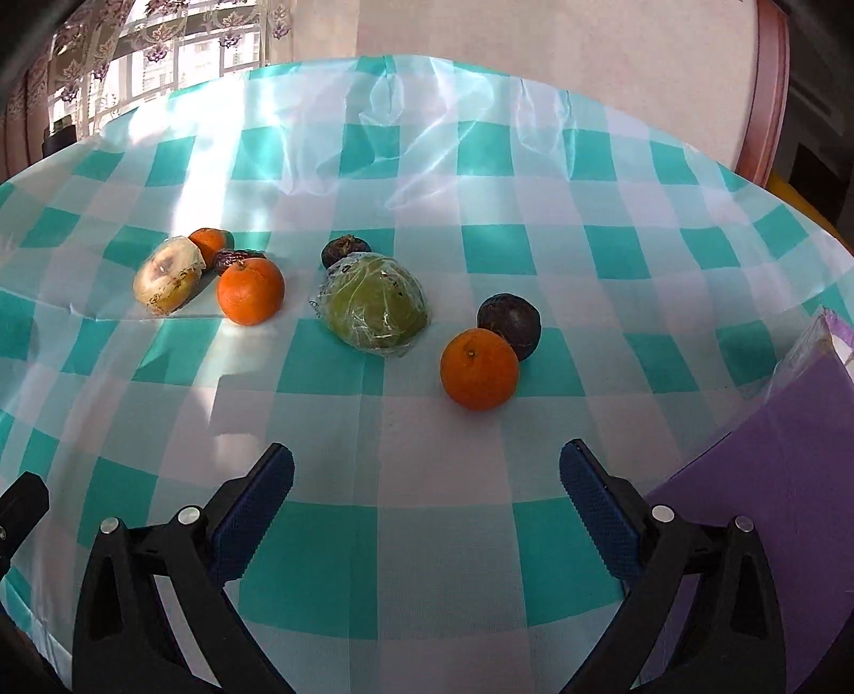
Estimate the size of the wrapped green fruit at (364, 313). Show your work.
Actual size ~ 5.2 cm
Opposite edges: (343, 340), (402, 266)
Size in the image = sqrt((402 - 343)**2 + (340 - 266)**2) = 95 px
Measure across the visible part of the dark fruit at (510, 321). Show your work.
Actual size ~ 3.8 cm
Opposite edges: (485, 300), (538, 343)
Size in the image = sqrt((538 - 485)**2 + (343 - 300)**2) = 68 px
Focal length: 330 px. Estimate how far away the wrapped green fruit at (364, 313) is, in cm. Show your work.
Distance = focal length * actual size / size in the image = 330 * 5.2 / 95 = 18.1 cm
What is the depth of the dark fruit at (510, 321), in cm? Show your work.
Distance = focal length * actual size / size in the image = 330 * 3.8 / 68 = 18.4 cm
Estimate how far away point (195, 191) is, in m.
0.235
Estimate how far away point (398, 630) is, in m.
0.088
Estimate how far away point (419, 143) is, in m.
0.258
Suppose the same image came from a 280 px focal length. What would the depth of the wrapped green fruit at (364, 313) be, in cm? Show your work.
Distance = focal length * actual size / size in the image = 280 * 5.2 / 95 = 15.3 cm
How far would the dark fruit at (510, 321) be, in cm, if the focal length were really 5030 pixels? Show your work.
Distance = focal length * actual size / size in the image = 5030 * 3.8 / 68 = 281.1 cm
